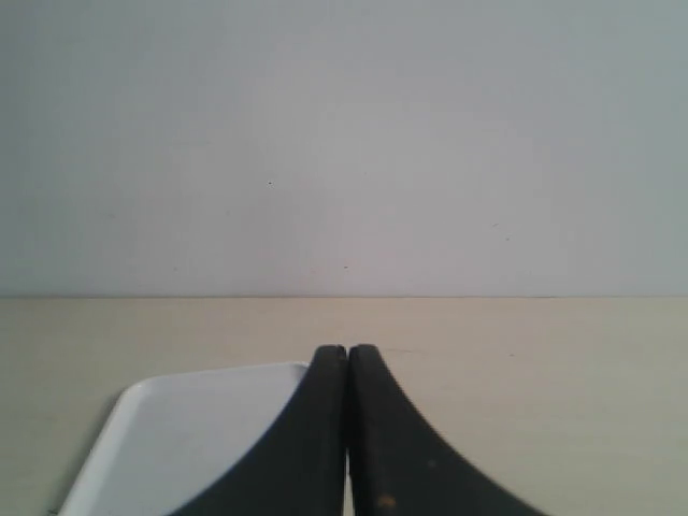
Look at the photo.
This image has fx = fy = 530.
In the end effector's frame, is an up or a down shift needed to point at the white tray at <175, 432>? down
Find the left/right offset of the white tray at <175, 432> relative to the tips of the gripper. 148mm left
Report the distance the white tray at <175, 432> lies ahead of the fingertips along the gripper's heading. 291mm
